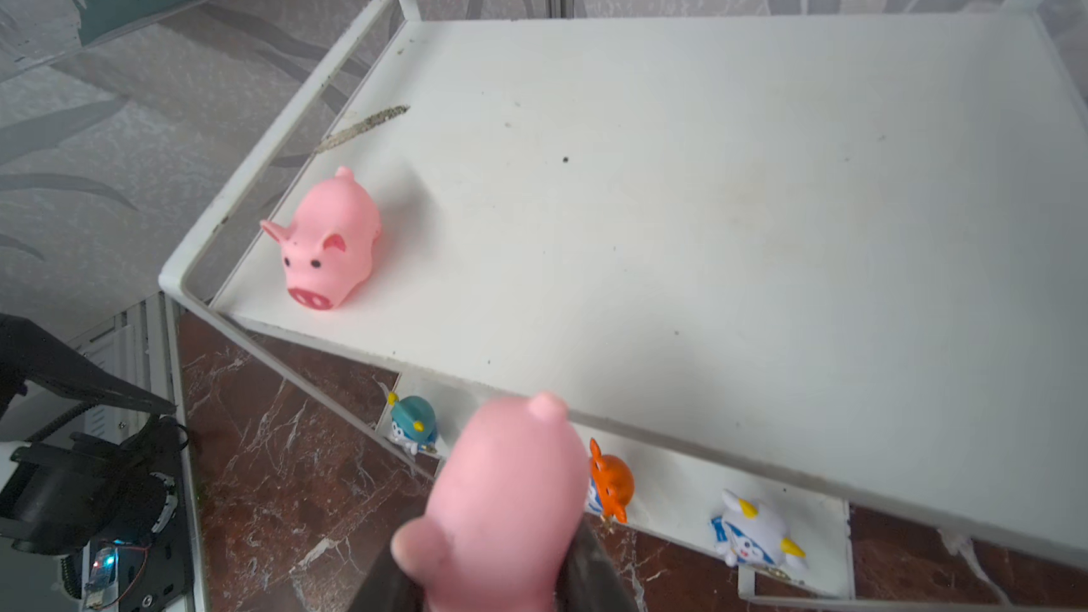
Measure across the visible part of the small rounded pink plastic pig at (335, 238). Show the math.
Real size ≈ 3.9 cm
Opposite edges: (286, 273), (377, 209)
Size in the image = sqrt((377 - 286)^2 + (273 - 209)^2) = 111 px
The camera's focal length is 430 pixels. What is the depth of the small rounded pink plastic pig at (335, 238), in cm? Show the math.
Distance = focal length * real size / size in the image = 430 * 3.9 / 111 = 15.1 cm
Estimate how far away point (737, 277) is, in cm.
13.7
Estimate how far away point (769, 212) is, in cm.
14.7
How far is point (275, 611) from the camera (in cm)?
41.4
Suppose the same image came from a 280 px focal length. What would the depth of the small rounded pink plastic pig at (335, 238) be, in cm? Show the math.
Distance = focal length * real size / size in the image = 280 * 3.9 / 111 = 9.8 cm
